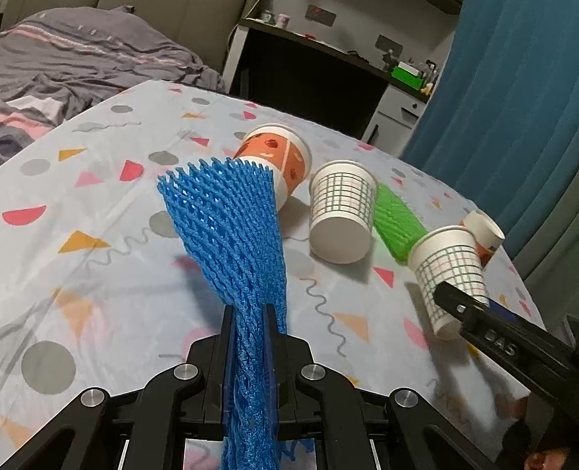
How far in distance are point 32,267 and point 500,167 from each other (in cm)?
103.5

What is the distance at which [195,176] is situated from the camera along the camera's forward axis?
0.547ft

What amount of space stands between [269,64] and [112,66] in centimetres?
83.4

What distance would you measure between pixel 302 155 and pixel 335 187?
4.4 centimetres

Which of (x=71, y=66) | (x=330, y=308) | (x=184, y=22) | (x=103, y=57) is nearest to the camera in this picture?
(x=330, y=308)

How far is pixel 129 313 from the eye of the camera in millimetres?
153

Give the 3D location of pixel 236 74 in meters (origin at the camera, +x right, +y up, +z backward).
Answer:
(-0.222, 0.730, -1.223)

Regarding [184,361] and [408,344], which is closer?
[184,361]

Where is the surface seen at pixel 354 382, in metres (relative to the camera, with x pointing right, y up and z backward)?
(0.045, -0.094, -0.177)

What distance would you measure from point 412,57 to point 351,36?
1.363ft

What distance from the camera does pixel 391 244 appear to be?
30.6 cm

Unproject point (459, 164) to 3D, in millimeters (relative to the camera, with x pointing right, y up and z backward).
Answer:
(625, 255, -955)

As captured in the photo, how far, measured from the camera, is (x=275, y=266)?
0.487 ft

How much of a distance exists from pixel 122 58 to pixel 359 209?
124.4cm

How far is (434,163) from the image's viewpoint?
1.125 m

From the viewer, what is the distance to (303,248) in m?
0.259

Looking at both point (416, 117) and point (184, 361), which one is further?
point (416, 117)

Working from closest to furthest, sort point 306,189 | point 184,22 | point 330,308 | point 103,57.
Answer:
point 330,308
point 306,189
point 103,57
point 184,22

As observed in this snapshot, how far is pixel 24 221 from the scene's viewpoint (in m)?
0.160

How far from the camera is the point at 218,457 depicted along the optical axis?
0.372 ft

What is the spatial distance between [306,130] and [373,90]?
1007 mm

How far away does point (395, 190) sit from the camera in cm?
46.3
